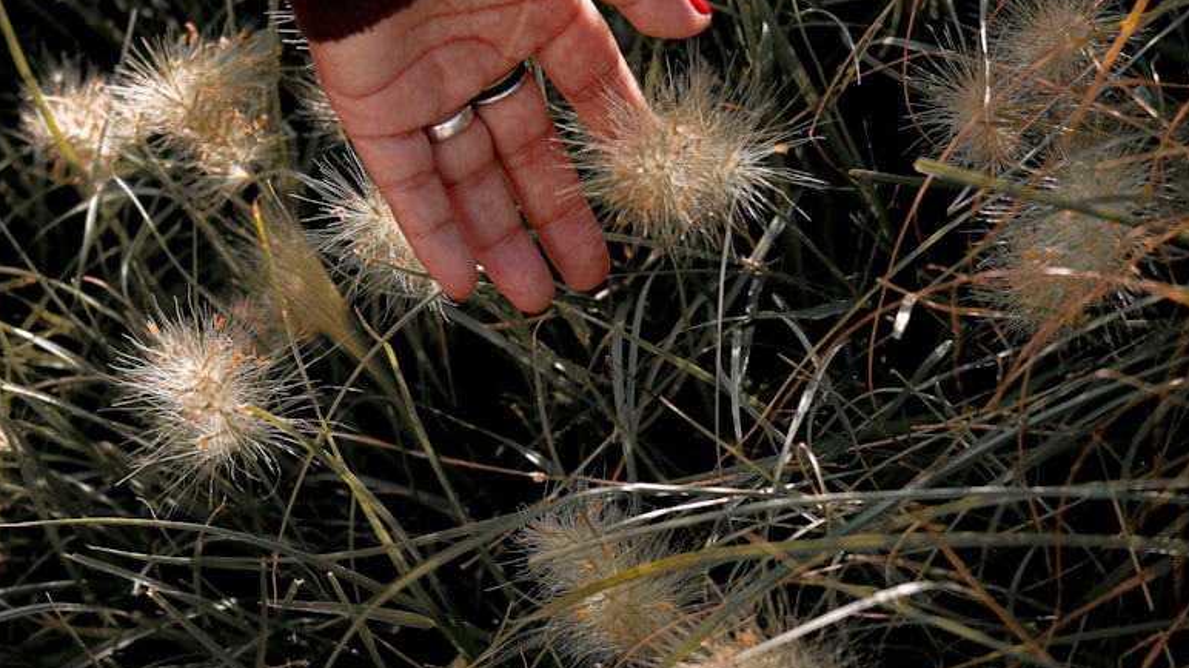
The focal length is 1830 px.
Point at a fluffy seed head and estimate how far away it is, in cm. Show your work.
Pixel: (687, 160)
Opposite edges: (582, 173), (795, 139)
Size in the image = √((795 - 582)² + (173 - 139)²) = 216 px
Actual size ≈ 7.5 cm
Depth = focal length × actual size / size in the image = 1830 × 7.5 / 216 = 63.5 cm
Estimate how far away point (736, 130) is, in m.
0.641
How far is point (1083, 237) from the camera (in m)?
0.583
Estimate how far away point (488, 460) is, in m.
0.764
